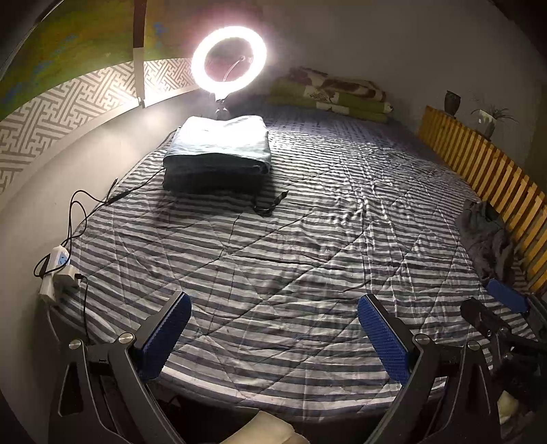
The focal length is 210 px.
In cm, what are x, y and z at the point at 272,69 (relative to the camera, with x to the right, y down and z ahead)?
(-1.4, -139.8, 141.2)

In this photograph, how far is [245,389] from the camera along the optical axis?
0.21 m

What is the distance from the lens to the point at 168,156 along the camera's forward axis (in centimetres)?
41.5

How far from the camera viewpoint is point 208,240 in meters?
0.38

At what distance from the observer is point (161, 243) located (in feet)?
1.23

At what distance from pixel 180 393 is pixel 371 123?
157.3 cm

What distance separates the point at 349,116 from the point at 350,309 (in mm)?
1365

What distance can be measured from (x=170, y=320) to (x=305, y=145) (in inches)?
30.02

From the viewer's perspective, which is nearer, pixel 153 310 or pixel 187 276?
pixel 153 310

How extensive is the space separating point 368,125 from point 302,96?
50.5 cm

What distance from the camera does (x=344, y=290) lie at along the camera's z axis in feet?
1.03

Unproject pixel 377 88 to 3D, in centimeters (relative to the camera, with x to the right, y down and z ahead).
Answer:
(83.4, -115.4, 123.8)

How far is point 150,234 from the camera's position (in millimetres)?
386

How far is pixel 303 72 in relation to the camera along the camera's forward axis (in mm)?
1151

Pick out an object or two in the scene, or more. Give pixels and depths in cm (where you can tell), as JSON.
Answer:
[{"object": "striped quilt", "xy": [307, 222], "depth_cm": 43.4}, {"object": "wooden rail", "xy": [485, 164]}, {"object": "lit ring light", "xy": [229, 61]}, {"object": "power strip", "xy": [57, 269]}]

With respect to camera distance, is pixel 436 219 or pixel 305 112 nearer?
pixel 436 219

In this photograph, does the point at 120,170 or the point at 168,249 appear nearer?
the point at 168,249

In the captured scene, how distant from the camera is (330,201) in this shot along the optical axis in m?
0.48
